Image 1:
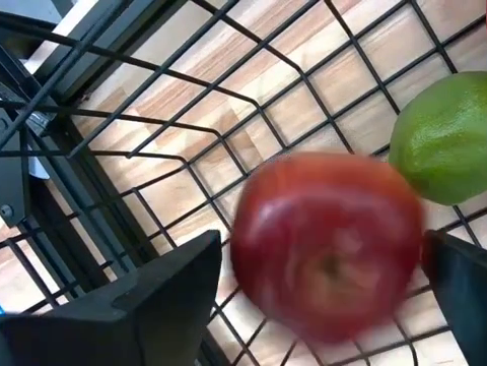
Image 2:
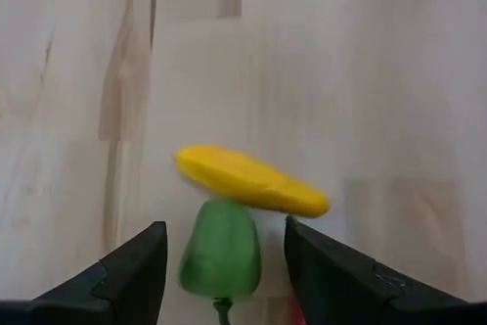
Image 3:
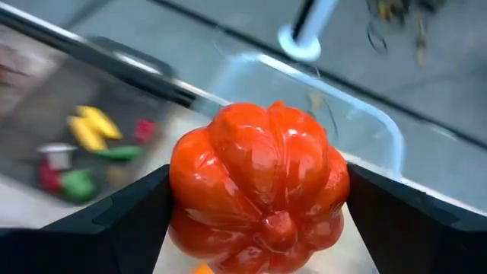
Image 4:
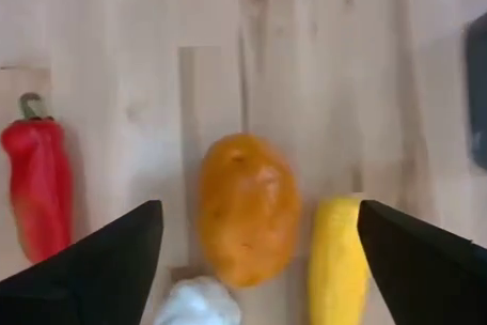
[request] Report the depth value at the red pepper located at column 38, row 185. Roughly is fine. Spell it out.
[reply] twenty centimetres
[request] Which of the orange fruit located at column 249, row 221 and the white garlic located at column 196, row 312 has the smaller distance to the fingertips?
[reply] the orange fruit
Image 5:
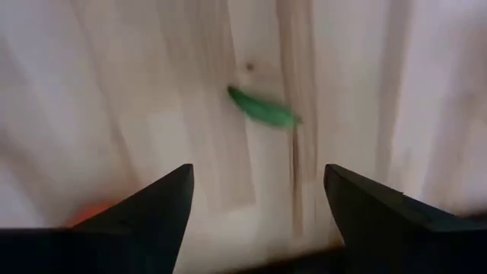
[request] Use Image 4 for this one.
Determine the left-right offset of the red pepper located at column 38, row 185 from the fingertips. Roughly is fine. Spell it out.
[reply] left by thirteen centimetres
